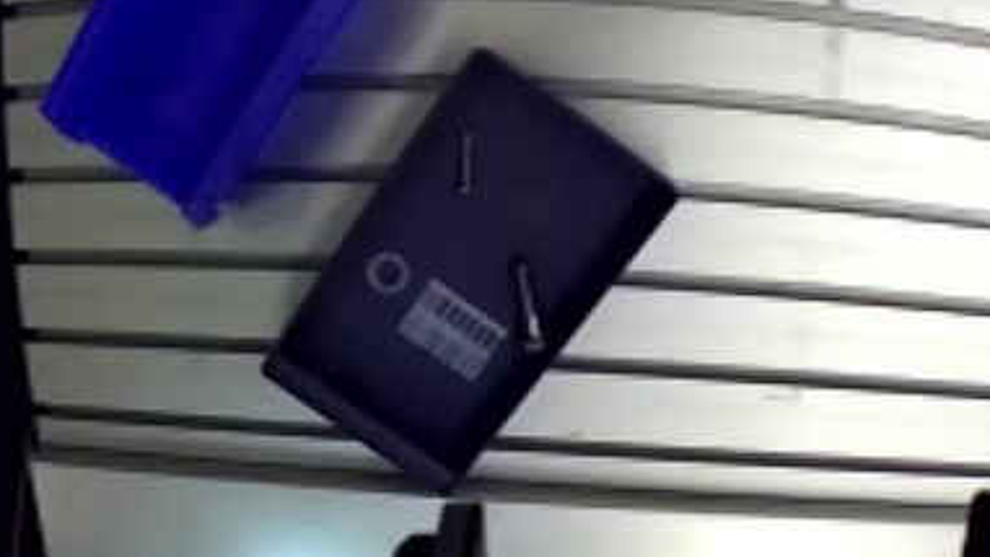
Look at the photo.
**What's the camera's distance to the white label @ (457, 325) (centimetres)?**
About 53.5 centimetres.

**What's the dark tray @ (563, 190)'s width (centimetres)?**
12.8 centimetres or so.

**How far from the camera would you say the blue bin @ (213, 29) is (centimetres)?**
48.6 centimetres or so.

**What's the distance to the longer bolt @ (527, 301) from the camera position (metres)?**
Close to 0.520 metres.

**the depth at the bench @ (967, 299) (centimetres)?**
About 52.4 centimetres.

